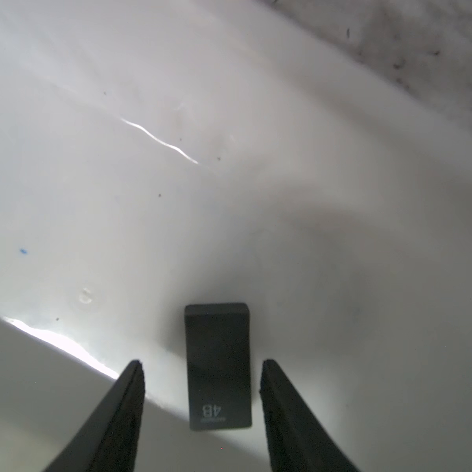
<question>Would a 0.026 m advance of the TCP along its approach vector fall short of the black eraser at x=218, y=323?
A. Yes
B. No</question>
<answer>B.</answer>
